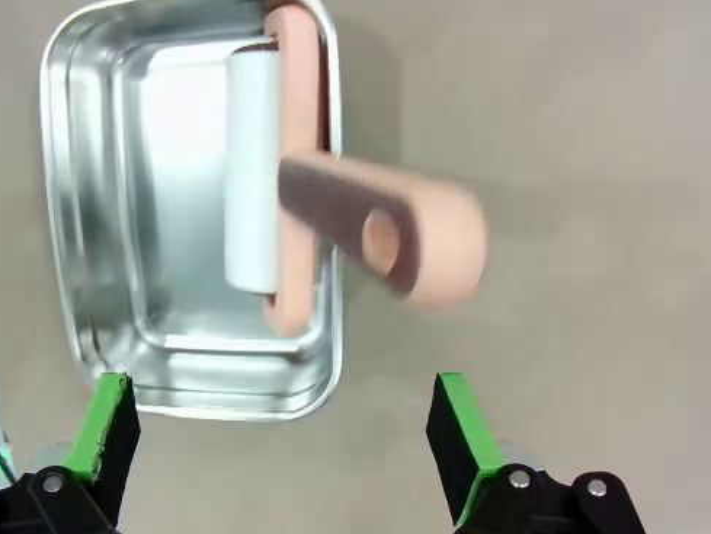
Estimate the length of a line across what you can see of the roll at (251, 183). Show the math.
Actual size ≈ 10.2 cm
Opposite edges: (250, 291), (253, 47)
Size in pixels = √((253 - 250)² + (291 - 47)²) = 244 px
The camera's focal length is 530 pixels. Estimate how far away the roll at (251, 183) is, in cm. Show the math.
Depth = focal length · actual size / size in pixels = 530 · 10.2 / 244 = 22.2 cm
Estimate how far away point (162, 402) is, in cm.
23.7
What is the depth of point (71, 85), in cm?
21.9
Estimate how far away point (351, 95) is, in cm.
24.3
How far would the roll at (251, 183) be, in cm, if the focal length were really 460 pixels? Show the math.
Depth = focal length · actual size / size in pixels = 460 · 10.2 / 244 = 19.2 cm
